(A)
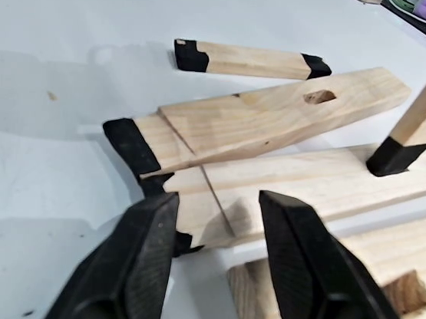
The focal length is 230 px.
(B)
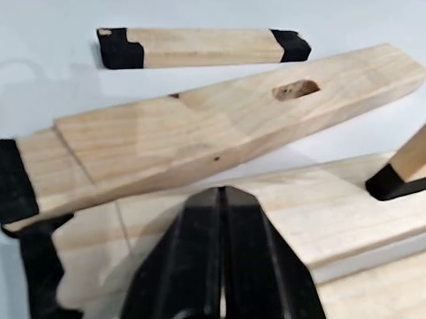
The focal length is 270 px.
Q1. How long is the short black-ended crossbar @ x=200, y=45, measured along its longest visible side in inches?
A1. 5

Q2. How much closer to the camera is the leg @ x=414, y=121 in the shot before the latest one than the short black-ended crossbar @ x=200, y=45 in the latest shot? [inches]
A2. 2

